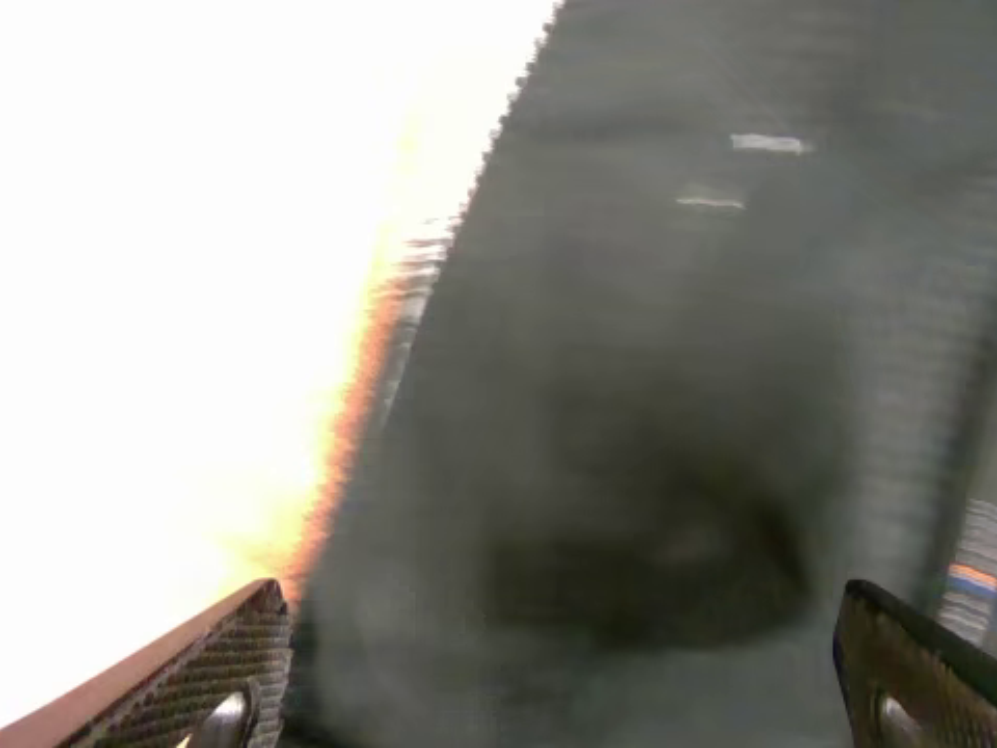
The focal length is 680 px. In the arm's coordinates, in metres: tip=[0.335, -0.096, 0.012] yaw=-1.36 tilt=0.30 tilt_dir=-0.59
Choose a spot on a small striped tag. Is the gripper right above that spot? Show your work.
Small striped tag: pixel (973, 582)
Going straight down, the gripper lands at: (531, 530)
Offset right in the image ≈ 0.098 m
Offset up in the image ≈ -0.022 m
Image right, in the arm's axes = (cos(yaw), sin(yaw)) = (cos(-1.36), sin(-1.36)) = (0.209, -0.978)
Image up, in the arm's axes = (-sin(yaw), cos(yaw)) = (0.978, 0.209)
Move = offset right × image right + offset up × image up = 0.098 × (0.209, -0.978) + (-0.022) × (0.978, 0.209) = (-0.001, -0.100) m
New position = tip + move = (0.335, -0.096) + (-0.001, -0.100) = (0.334, -0.196) m
Distance to move = √((-0.001)² + (-0.100)²) = 0.100 m
Lined up (within 0.02 m)? 0.100 ≥ 0.02, so no
